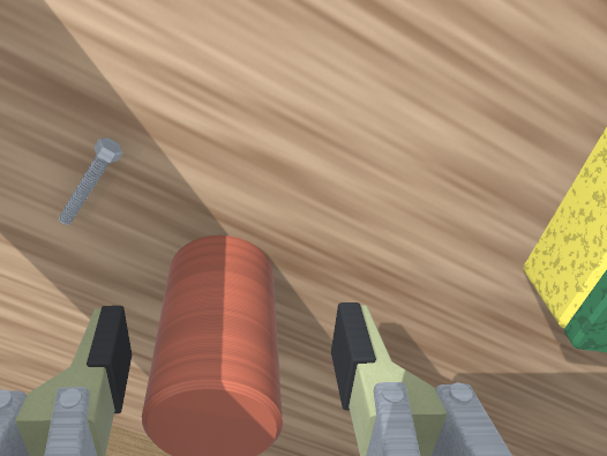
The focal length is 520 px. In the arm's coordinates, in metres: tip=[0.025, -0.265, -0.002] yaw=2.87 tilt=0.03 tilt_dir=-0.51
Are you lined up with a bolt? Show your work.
Bolt: at (91, 177)
Going straight down, the gripper lands at: (233, 269)
Error right in the picture: about -0.037 m
Error up in the picture: about 0.037 m
Picture right, in the arm's axes = (cos(yaw), sin(yaw)) = (cos(2.87), sin(2.87)) = (-0.963, 0.268)
Picture up, in the arm's axes = (-sin(yaw), cos(yaw)) = (-0.268, -0.963)
Move = error right * picture right + error up * picture up = -0.037 * (-0.963, 0.268) + 0.037 * (-0.268, -0.963) = (0.026, -0.046) m
Target = tip + move = (0.025, -0.265) + (0.026, -0.046) = (0.051, -0.311) m
Distance to move = sqrt(0.026^2 + (-0.046)^2) = 0.053 m
Lined up (within 0.02 m)? 0.053 >= 0.02, so no
